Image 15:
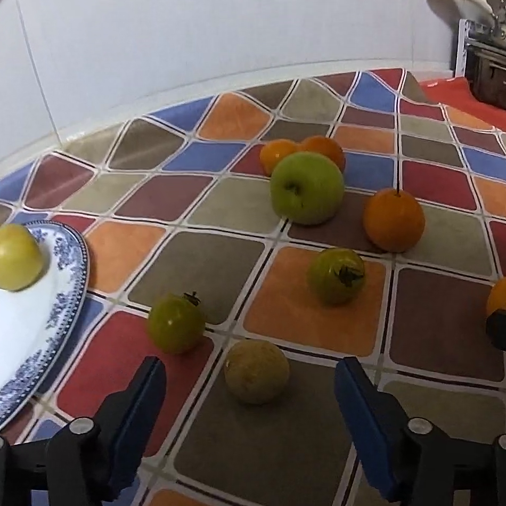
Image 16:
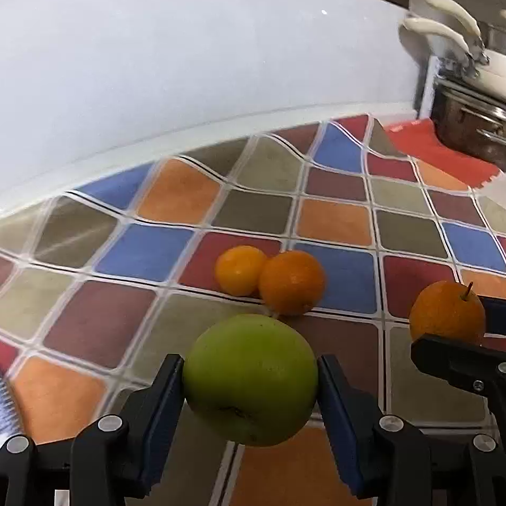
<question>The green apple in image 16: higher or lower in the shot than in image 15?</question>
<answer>Lower.</answer>
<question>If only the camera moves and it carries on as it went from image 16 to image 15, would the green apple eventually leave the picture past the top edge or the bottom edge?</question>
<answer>The top edge.</answer>
